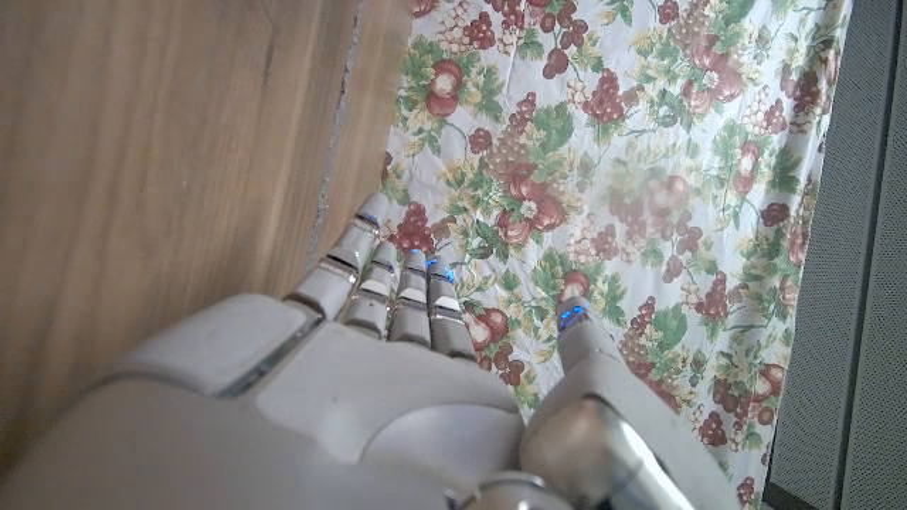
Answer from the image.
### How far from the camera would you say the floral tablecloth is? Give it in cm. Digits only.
60

